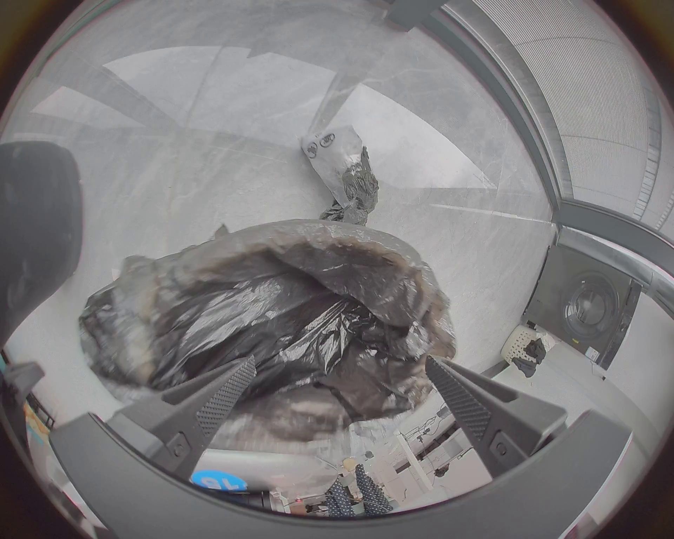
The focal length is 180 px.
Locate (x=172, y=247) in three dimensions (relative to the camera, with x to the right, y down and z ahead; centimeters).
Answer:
(-27.3, -3.7, 24.0)

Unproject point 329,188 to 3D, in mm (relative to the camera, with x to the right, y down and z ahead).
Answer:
(-11, -131, 279)

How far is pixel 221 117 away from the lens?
0.641ft

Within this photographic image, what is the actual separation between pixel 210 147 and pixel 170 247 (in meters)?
0.173

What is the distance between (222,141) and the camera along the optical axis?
0.210 meters

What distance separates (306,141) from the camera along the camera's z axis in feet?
0.806

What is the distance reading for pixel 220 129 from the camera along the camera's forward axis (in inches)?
7.95

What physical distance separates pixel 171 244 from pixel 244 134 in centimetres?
21.1

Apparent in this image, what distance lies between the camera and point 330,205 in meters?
0.296

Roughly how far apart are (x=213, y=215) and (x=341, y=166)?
209 millimetres

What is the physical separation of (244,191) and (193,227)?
102 millimetres

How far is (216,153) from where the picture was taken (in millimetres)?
214

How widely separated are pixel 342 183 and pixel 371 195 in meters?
0.047

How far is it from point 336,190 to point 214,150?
0.202m

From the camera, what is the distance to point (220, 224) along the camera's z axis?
0.833 ft

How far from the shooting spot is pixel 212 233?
254 millimetres

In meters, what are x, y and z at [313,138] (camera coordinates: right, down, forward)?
(-0.036, -0.205, 0.246)

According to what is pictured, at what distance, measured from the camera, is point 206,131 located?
0.196 m
